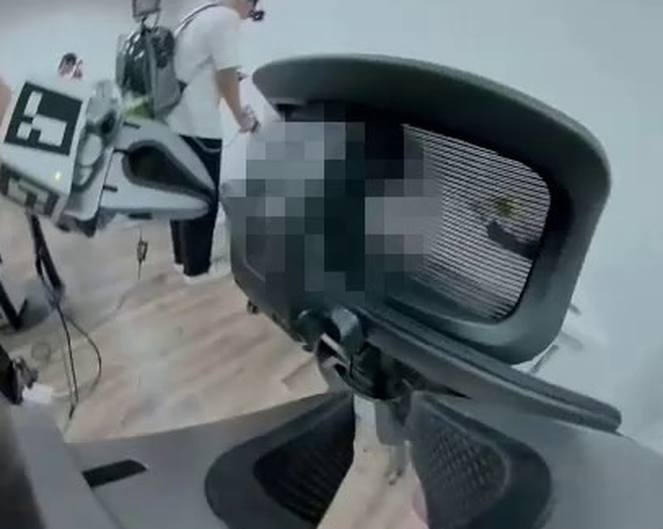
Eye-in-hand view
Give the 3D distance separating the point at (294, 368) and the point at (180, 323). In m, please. 0.88 meters
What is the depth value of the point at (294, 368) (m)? 1.49 meters
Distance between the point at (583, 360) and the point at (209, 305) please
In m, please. 2.18 meters
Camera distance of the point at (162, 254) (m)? 2.26 meters
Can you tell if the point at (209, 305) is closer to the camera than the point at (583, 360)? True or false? false
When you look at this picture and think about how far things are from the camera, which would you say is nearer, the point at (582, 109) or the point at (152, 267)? the point at (582, 109)
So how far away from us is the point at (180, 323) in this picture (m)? 1.64 meters
